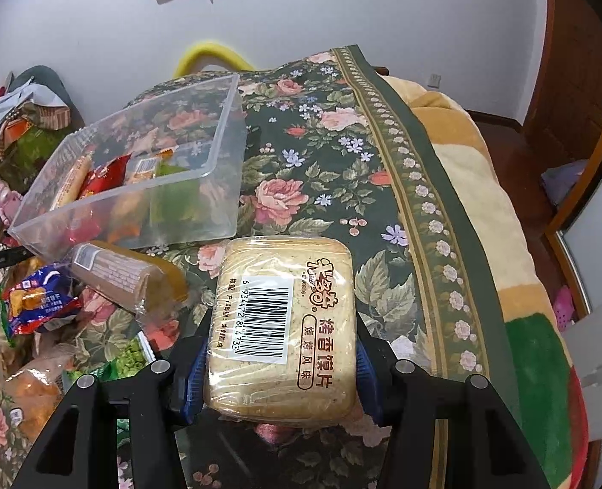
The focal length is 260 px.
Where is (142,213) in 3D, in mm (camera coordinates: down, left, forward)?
(-23, 108, 157)

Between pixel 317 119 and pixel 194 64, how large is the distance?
3.945ft

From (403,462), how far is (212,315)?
84 millimetres

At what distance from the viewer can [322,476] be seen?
0.290ft

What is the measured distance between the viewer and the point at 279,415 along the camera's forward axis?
0.076 metres

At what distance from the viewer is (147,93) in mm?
441

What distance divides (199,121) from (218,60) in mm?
1153

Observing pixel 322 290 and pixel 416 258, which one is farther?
pixel 416 258

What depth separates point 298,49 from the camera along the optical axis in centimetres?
106.1

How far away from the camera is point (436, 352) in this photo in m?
0.118

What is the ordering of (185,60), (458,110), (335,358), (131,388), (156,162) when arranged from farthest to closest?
(185,60) → (458,110) → (156,162) → (335,358) → (131,388)

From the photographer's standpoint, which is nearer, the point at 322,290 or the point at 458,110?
the point at 322,290

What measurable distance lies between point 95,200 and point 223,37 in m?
1.291

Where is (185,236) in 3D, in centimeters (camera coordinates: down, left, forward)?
(-0.7, 8.7, 18.6)

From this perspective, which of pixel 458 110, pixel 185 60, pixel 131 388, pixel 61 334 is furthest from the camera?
pixel 185 60

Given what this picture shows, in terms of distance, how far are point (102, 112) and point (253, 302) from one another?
1.727 metres

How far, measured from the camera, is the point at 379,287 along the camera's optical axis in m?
0.149

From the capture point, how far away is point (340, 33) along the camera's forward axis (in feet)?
3.259

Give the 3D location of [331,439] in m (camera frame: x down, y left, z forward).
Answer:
(0.094, -0.017, 0.101)

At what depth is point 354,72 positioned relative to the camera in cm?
38.3

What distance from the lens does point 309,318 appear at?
93 millimetres

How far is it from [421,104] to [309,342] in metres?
0.314
